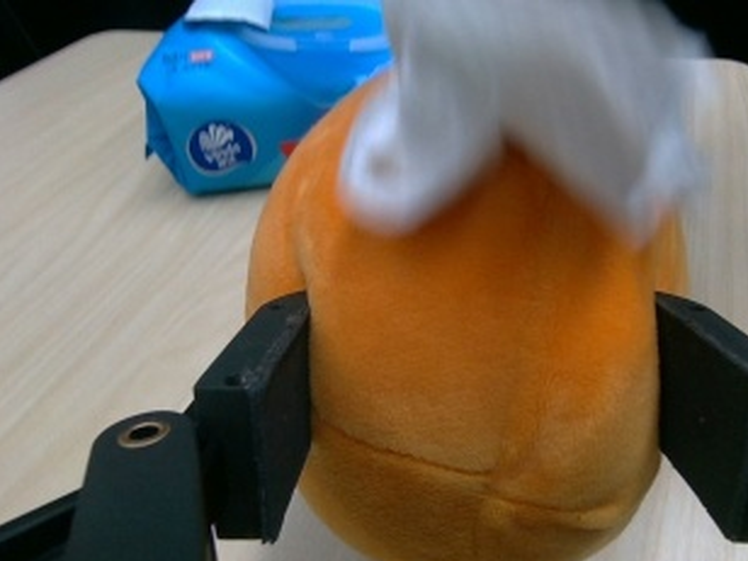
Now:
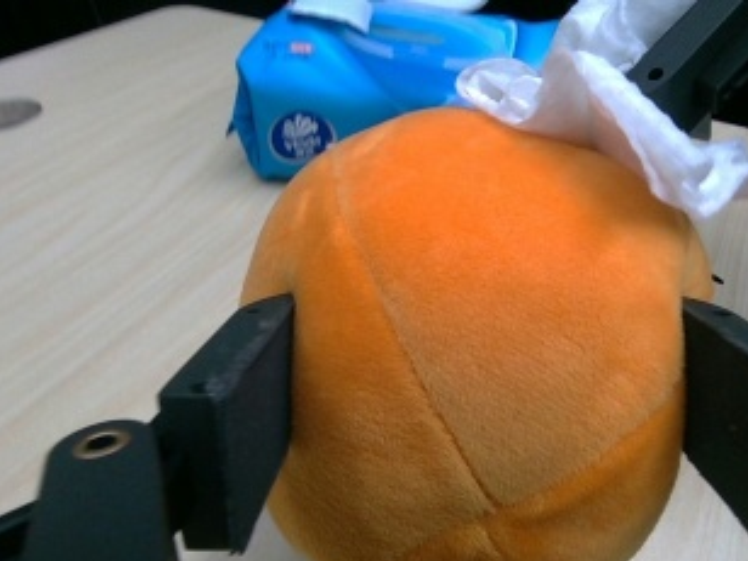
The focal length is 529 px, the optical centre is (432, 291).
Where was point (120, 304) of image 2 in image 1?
[59, 347]
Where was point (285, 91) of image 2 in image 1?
[193, 103]
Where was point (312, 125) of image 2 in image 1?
[227, 133]
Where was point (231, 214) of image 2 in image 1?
[165, 237]
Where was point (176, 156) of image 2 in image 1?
[106, 187]
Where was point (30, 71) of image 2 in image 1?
out of view
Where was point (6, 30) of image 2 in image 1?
out of view
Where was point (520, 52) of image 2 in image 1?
hidden
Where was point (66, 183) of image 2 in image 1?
out of view
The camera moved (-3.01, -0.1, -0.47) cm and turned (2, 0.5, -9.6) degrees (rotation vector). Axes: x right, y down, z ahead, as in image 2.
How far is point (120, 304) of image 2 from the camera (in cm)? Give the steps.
In image 1: (59, 347)
Lens distortion: small
Corrected for the turn = (59, 347) rotated by (-2, -0.5, 9.6) degrees = (45, 302)
Parallax in x = 45 - 120 = -75 px
Pixels from centre = 45 - 432 = -387 px
Depth = (focal length * move right - pixels from centre * move ahead) / parallax = (529 * (-3.01) - (-387) * (-0.47)) / (-75) = (-1592.29 - 181.89) / (-75) = -1774.18 / (-75) = 23.7 cm
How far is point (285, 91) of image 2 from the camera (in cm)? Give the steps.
In image 1: (193, 103)
Lens distortion: small
Corrected for the turn = (193, 103) rotated by (-2, -0.5, 9.6) degrees = (223, 86)
Parallax in x = 223 - 285 = -62 px
Pixels from centre = 223 - 432 = -209 px
Depth = (focal length * move right - pixels from centre * move ahead) / parallax = (529 * (-3.01) - (-209) * (-0.47)) / (-62) = (-1592.29 - 98.23) / (-62) = -1690.52 / (-62) = 27.3 cm
